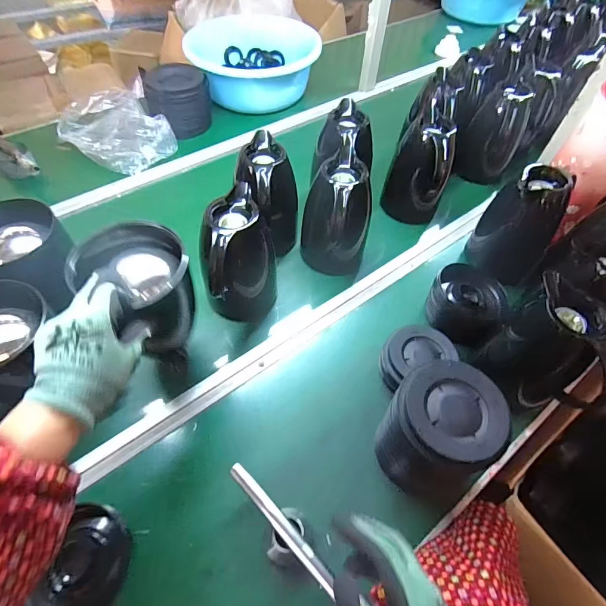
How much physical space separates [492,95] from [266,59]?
2.372ft

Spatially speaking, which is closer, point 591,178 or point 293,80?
point 591,178

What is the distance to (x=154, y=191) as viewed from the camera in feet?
2.959

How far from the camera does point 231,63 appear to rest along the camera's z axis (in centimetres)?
117.2

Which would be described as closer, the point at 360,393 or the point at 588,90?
the point at 360,393

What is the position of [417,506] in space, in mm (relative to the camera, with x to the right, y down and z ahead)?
(155, 277, 505)

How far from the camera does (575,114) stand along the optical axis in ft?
2.413

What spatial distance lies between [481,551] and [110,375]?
43.0 centimetres

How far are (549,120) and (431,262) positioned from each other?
0.549 meters

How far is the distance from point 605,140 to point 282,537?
810mm

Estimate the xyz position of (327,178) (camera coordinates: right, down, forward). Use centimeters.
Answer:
(4.1, -20.6, 61.4)

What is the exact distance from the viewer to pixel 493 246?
2.300ft

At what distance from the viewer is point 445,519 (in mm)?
515

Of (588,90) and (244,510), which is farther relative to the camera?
(588,90)

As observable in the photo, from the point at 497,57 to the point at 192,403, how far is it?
1133 mm

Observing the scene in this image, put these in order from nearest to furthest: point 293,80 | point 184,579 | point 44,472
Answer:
1. point 44,472
2. point 184,579
3. point 293,80

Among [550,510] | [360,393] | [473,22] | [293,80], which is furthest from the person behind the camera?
[473,22]

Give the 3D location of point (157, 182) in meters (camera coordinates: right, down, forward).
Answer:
(-0.351, -0.290, 0.899)

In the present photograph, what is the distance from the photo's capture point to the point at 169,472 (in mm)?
521

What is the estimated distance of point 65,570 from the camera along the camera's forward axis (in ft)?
1.456

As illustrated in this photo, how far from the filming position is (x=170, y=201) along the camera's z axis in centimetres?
93.5

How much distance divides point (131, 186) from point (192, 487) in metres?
0.682

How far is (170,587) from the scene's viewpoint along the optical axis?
0.453m
